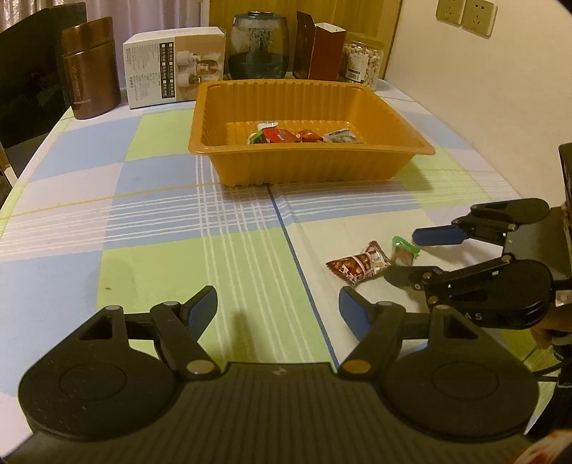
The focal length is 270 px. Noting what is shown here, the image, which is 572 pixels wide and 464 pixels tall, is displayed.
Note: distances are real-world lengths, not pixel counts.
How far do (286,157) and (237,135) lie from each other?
0.465ft

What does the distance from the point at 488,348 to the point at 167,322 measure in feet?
0.340

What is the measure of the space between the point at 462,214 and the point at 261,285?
277 mm

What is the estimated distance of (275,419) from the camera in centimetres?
4.4

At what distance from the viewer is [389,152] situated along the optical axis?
10.27 inches

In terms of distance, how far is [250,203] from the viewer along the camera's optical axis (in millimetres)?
271

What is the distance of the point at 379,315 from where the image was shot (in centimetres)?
9.0

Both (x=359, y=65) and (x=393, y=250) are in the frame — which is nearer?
(x=393, y=250)

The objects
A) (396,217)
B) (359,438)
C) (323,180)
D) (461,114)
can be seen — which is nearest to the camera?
(359,438)

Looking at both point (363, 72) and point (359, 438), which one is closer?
point (359, 438)

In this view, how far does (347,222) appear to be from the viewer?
26.3 cm

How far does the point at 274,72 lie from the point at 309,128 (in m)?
0.180

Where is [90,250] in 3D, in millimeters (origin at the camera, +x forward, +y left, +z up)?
(208, 179, -22)

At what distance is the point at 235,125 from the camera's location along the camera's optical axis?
14.84 inches

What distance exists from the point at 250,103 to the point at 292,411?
398 mm

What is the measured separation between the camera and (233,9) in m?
0.435

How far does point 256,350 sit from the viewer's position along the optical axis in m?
0.172

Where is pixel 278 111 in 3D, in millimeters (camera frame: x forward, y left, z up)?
(387, 1, 178)

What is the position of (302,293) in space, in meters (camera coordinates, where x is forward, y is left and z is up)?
(0.207, -0.018, -0.053)

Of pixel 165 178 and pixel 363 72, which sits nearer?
pixel 165 178

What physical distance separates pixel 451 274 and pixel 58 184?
43.6cm

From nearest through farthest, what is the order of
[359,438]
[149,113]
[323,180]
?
[359,438] → [323,180] → [149,113]

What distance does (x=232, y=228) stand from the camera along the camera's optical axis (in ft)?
0.806
